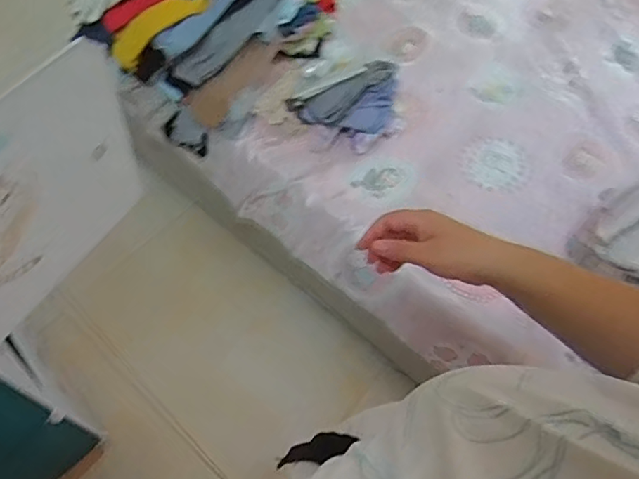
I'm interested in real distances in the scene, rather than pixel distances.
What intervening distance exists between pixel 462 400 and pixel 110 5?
3.967 ft

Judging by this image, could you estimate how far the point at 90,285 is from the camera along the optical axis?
4.445ft

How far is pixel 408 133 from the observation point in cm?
136.8

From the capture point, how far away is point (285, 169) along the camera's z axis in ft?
4.064

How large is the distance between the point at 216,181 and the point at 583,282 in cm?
101.6

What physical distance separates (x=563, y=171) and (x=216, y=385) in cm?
113.1

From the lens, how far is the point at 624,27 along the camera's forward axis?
1930 mm

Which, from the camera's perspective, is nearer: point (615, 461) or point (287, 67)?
point (615, 461)

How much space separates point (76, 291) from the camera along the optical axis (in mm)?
1340

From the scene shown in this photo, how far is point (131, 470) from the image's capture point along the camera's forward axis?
123.7cm

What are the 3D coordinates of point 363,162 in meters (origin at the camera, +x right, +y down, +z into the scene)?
(0.111, -0.200, 1.303)

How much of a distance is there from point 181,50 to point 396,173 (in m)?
0.617

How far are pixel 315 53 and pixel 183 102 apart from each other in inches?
14.75

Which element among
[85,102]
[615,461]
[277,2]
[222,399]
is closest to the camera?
[615,461]

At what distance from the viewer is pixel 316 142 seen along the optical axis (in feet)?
4.243

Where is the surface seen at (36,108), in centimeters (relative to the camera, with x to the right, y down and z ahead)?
(-33.7, -15.6, 56.4)

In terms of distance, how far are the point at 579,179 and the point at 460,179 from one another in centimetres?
37.5

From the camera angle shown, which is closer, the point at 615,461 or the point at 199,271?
the point at 615,461

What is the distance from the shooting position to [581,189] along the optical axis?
1.457 m

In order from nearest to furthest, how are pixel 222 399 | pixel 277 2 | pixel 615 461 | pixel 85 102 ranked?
pixel 615 461 < pixel 85 102 < pixel 277 2 < pixel 222 399

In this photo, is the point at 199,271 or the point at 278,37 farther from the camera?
the point at 199,271

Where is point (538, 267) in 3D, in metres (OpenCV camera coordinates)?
(0.194, 0.024, 0.471)

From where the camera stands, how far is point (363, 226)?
47.93 inches
